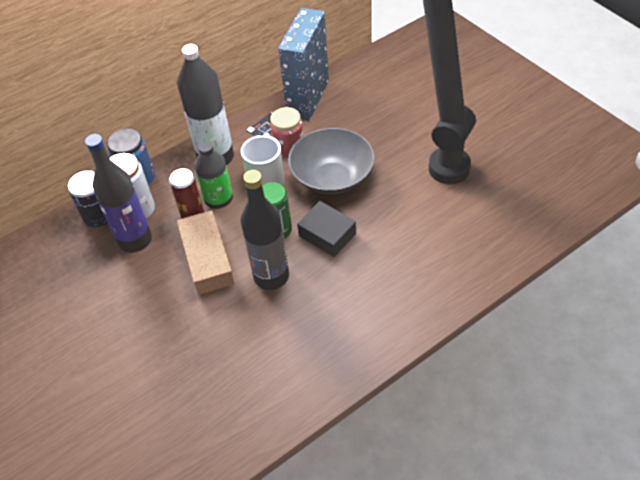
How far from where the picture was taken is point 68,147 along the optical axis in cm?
201.0

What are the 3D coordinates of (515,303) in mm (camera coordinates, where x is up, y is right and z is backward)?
(-200, 615, -2304)

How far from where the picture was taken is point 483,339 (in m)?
2.232

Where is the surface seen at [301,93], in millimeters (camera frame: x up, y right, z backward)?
(346, -44, -1730)

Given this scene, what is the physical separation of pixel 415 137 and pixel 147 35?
770mm

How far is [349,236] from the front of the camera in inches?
61.08

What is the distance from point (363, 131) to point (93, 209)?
0.652m

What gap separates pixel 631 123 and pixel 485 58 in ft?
3.711

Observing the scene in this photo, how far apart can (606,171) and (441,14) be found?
0.576 m

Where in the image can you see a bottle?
[213, 177]

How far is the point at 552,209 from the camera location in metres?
1.585

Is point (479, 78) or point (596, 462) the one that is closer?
point (479, 78)

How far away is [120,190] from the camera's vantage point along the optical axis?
1.436 meters

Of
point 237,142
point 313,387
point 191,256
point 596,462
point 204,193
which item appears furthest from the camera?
point 596,462

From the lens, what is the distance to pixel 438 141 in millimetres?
1565

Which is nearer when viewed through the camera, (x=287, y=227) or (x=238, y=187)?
(x=287, y=227)

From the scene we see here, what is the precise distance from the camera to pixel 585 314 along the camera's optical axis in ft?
7.432

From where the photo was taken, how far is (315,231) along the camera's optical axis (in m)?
1.530
